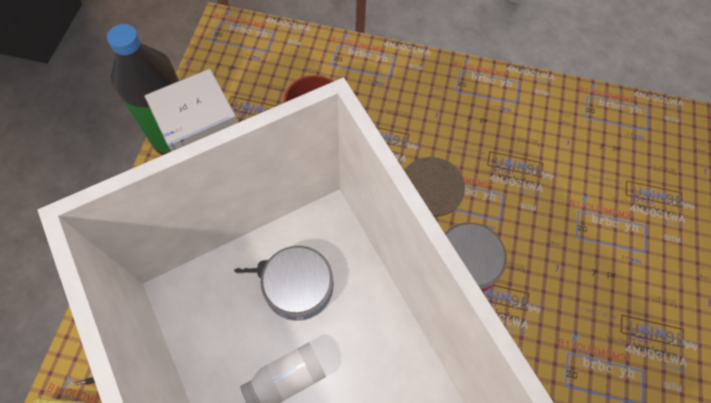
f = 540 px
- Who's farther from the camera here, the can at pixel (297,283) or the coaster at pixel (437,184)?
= coaster
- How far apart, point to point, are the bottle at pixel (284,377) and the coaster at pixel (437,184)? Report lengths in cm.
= 31.7
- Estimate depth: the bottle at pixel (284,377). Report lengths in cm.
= 58.4
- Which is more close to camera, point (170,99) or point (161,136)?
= point (170,99)
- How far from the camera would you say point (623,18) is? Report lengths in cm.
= 183.8
